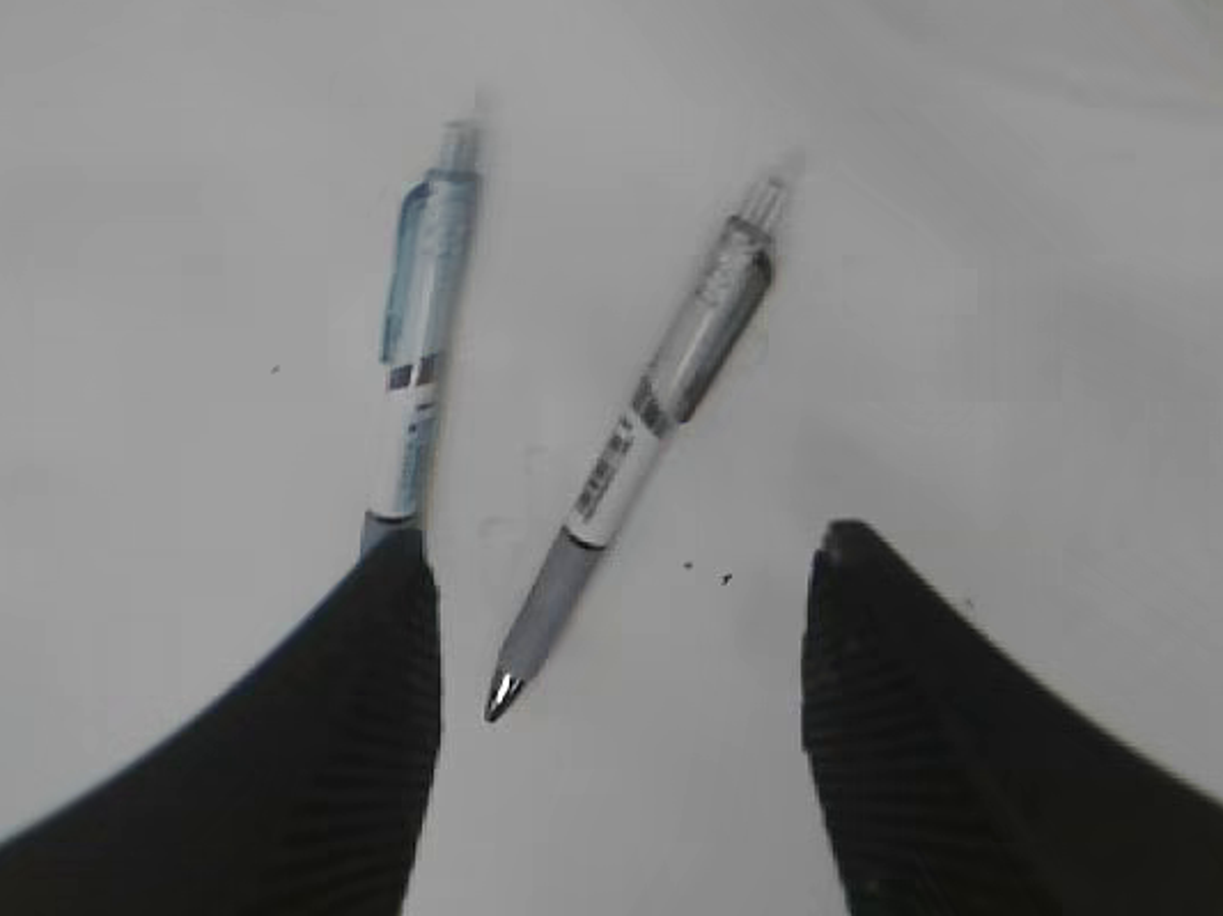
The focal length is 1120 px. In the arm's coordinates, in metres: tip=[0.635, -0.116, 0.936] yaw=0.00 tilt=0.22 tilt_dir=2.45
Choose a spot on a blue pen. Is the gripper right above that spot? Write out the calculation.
Blue pen: at (423, 354)
Going straight down, the gripper lands at: (707, 261)
Offset right in the picture ≈ -0.066 m
Offset up in the picture ≈ -0.024 m
Picture right, in the arm's axes = (cos(yaw), sin(yaw)) = (cos(0.00), sin(0.00)) = (1.000, 0.000)
Picture up, in the arm's axes = (-sin(yaw), cos(yaw)) = (0.000, 1.000)
Move = offset right × picture right + offset up × picture up = -0.066 × (1.000, 0.000) + (-0.024) × (0.000, 1.000) = (-0.066, -0.024) m
Goal = tip + move = (0.635, -0.116) + (-0.066, -0.024) = (0.569, -0.140) m
Length of the move = √((-0.066)² + (-0.024)²) = 0.070 m
Lined up (within 0.02 m)? 0.070 ≥ 0.02, so no
